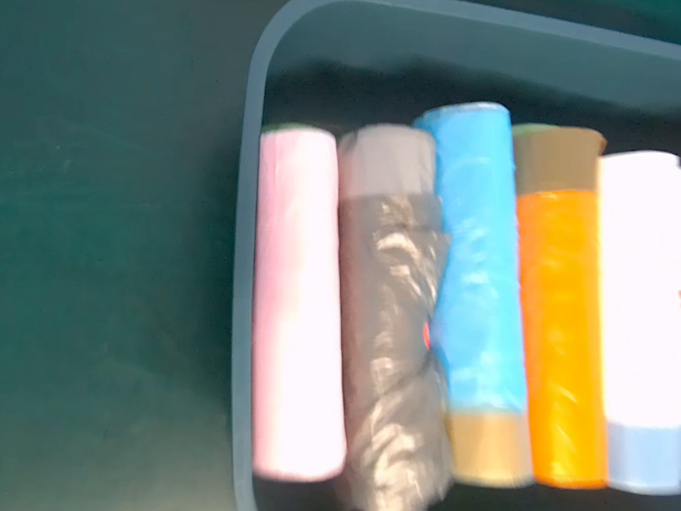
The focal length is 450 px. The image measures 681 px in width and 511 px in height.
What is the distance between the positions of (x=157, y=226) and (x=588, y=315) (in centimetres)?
20.7

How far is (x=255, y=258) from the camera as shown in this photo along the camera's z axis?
177 millimetres

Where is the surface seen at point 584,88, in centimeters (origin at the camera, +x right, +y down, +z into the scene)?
(13.0, -8.6, 28.5)

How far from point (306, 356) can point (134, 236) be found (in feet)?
0.379

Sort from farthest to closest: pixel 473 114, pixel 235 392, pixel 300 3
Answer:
pixel 473 114
pixel 300 3
pixel 235 392

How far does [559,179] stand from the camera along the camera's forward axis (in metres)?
0.222

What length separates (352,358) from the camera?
0.182m

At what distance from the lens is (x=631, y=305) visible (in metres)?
0.229

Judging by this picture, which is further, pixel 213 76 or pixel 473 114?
pixel 213 76

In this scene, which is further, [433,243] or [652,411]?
[652,411]

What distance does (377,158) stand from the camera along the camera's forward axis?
0.191 m

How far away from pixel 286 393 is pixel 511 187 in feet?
0.427

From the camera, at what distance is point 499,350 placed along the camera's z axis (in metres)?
0.202

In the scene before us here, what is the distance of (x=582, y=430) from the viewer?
0.217 meters

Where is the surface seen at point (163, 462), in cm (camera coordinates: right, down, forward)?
(-9.3, 10.2, 21.7)

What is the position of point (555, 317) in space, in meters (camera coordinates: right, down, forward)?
(0.091, 0.026, 0.220)

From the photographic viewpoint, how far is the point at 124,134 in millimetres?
221

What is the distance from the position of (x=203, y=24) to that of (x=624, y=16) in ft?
0.964

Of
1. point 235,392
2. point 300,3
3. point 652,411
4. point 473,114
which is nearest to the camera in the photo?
point 235,392

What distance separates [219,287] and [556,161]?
0.552 feet

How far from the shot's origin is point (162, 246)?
0.225 metres

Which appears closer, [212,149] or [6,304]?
[6,304]

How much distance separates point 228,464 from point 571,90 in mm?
272
